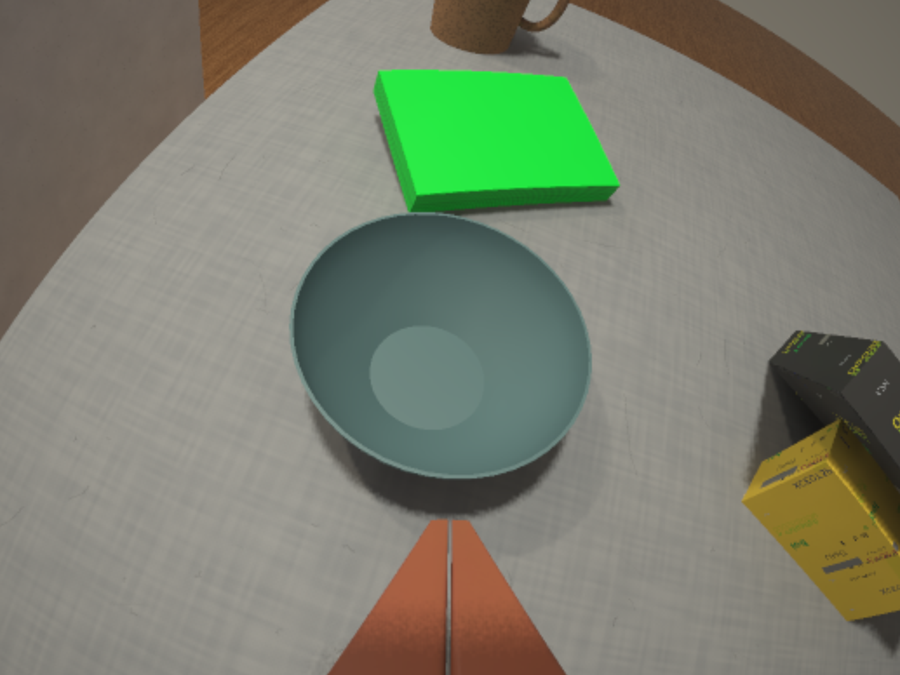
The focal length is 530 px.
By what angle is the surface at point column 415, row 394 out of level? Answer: 0°
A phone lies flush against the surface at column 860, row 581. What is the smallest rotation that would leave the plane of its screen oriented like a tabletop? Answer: 90°
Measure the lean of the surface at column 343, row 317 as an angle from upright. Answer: 43°
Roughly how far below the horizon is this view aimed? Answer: 56°
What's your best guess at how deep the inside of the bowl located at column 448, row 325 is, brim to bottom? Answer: 4.5 centimeters
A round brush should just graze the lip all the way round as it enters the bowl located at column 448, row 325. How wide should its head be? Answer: 12.5 centimeters
